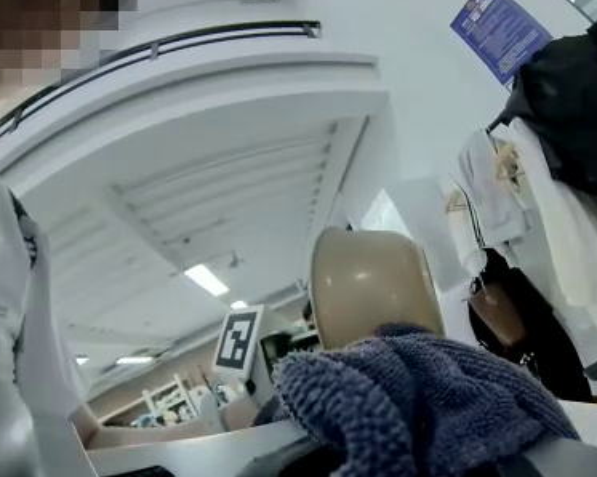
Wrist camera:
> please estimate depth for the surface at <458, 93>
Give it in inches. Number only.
37.5
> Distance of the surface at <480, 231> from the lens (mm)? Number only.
728
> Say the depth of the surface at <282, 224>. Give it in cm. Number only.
333.9
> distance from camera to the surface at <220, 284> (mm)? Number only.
3224
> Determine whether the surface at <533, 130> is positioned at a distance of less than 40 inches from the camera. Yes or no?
Yes.
